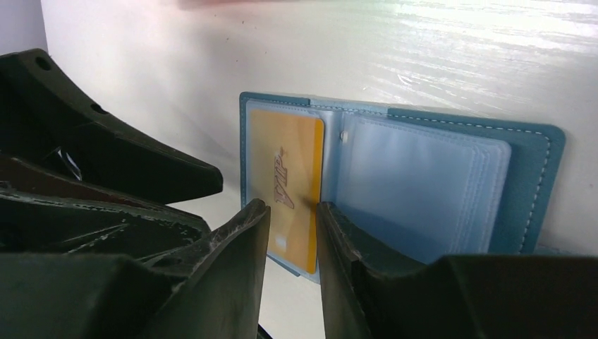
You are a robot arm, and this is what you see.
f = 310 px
What's the camera depth reading for pixel (196, 258)? Report lengths in mm. Number only. Answer: 73
depth of pixel (446, 191)
Report lengths in mm. Number only. Answer: 118
Next, the distance between the gold credit card near (285, 184) and the teal card holder near (536, 151). Report lengths in mm. Number only. Answer: 115
